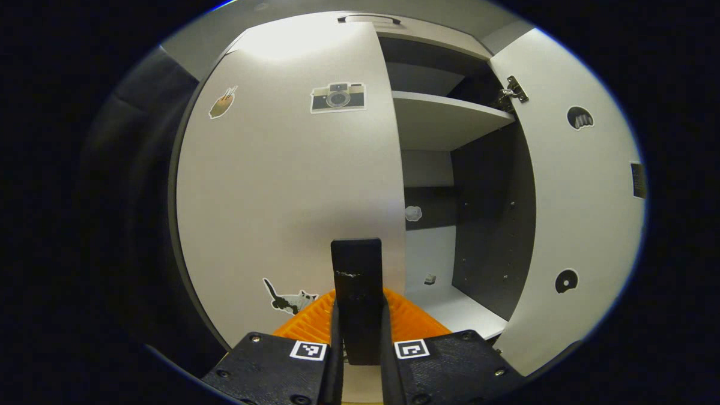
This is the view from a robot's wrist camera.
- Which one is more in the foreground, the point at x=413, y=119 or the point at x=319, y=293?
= point at x=319, y=293
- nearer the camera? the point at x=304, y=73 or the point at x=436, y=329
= point at x=436, y=329
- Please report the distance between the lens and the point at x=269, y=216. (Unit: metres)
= 0.145
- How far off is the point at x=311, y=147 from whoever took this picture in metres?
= 0.147
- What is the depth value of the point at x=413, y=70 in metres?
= 0.289
